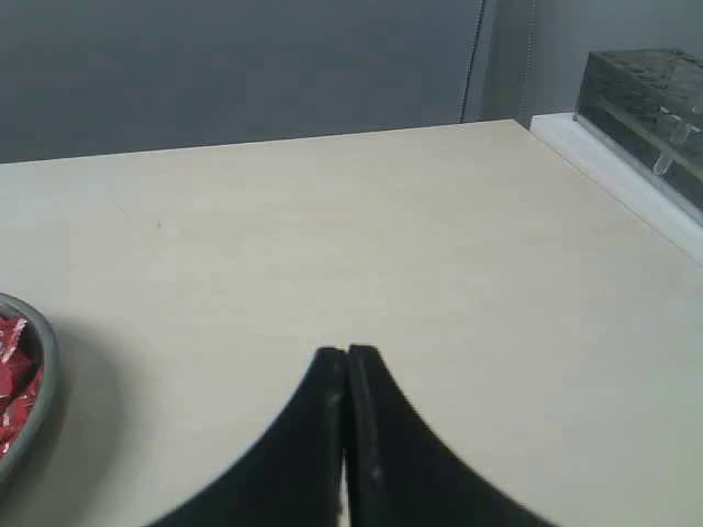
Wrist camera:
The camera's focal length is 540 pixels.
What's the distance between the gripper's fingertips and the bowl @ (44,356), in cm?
Approximately 27.3 centimeters.
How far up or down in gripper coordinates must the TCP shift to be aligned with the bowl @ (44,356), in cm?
10.5 centimeters down.
